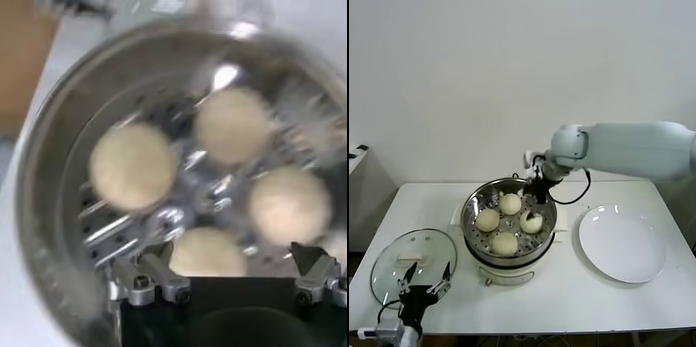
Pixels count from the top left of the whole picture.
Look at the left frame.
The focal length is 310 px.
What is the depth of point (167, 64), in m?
0.31
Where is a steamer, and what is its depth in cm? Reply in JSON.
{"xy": [45, 151], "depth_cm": 23.5}
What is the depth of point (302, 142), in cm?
32.1
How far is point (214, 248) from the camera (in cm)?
26.8
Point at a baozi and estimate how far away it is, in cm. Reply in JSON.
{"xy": [133, 166], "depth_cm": 26.3}
